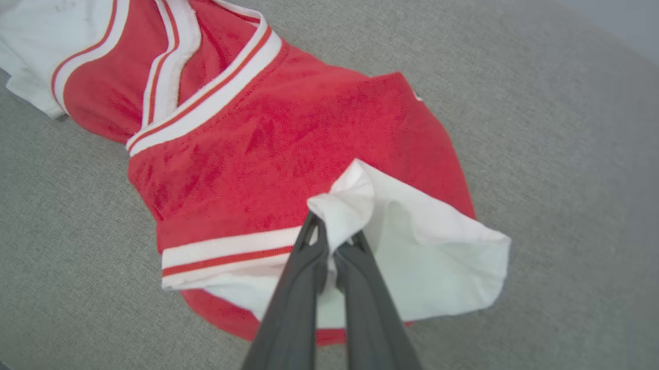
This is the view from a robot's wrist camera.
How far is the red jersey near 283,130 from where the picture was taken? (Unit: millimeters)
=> 153
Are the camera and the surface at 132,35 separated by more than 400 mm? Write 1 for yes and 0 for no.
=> 0
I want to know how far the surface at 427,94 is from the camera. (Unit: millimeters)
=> 204
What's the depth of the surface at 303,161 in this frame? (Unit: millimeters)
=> 152
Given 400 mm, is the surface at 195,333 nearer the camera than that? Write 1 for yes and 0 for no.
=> 1
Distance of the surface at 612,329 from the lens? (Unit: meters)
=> 0.174
